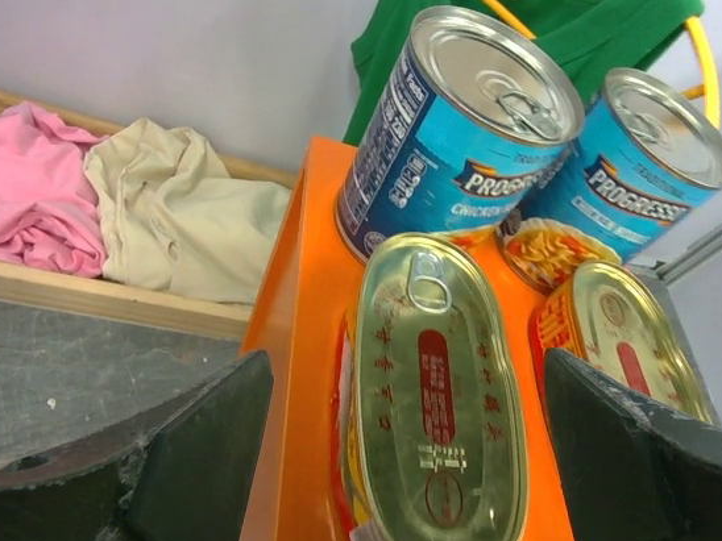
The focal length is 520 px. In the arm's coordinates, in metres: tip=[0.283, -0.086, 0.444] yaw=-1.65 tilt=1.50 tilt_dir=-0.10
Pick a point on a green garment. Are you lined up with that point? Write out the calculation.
Green garment: at (598, 25)
Going straight down, the gripper lands at: (352, 417)
Gap right in the picture ≈ 0.122 m
Gap up in the picture ≈ 0.251 m
Picture right, in the arm's axes = (cos(yaw), sin(yaw)) = (cos(-1.65), sin(-1.65)) = (-0.079, -0.997)
Picture up, in the arm's axes = (-sin(yaw), cos(yaw)) = (0.997, -0.079)
Move = gap right · picture right + gap up · picture up = 0.122 · (-0.079, -0.997) + 0.251 · (0.997, -0.079) = (0.241, -0.141) m
New position = tip + move = (0.283, -0.086) + (0.241, -0.141) = (0.524, -0.227) m
Length of the move = √(0.241² + (-0.141)²) = 0.279 m
Lined up (within 0.02 m)? 0.279 ≥ 0.02, so no
